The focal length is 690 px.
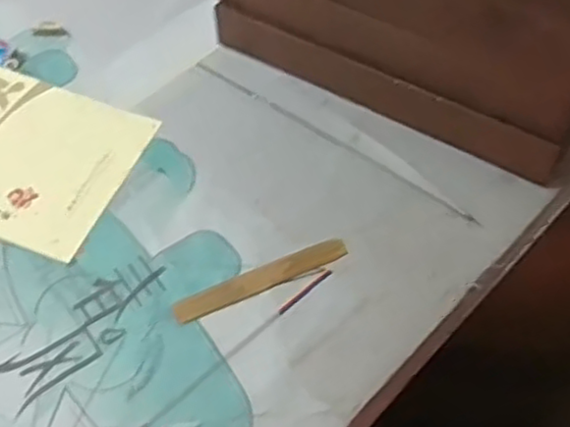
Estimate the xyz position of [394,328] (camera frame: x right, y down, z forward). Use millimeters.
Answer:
(83, 88, 520)

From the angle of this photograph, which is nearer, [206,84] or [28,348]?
[28,348]

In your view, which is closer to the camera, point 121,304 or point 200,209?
point 121,304

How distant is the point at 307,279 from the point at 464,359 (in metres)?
0.392

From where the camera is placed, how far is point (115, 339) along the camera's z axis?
0.513 metres

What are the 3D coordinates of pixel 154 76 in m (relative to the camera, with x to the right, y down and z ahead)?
(-0.131, -0.136, 0.700)

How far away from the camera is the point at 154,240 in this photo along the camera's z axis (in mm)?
567

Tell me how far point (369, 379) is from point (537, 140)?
0.783ft

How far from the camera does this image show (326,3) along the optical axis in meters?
0.609

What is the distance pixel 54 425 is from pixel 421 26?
41.1 centimetres

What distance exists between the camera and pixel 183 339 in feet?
1.681

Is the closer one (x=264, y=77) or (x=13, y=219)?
(x=13, y=219)

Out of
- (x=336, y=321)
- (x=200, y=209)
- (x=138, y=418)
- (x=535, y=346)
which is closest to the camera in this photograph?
(x=138, y=418)

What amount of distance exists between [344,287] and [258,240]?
82 mm

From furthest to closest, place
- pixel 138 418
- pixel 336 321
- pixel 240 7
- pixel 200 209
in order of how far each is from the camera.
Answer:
pixel 240 7
pixel 200 209
pixel 336 321
pixel 138 418

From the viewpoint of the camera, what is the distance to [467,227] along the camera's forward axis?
57.5 cm

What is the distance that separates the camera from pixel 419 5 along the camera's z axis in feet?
1.799

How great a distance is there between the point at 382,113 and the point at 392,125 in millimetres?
16

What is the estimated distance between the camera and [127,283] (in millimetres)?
543

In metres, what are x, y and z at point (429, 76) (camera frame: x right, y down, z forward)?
(0.120, -0.113, 0.592)

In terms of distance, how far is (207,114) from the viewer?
659mm

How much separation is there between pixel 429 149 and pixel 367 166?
0.061m

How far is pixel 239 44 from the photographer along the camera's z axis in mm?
713
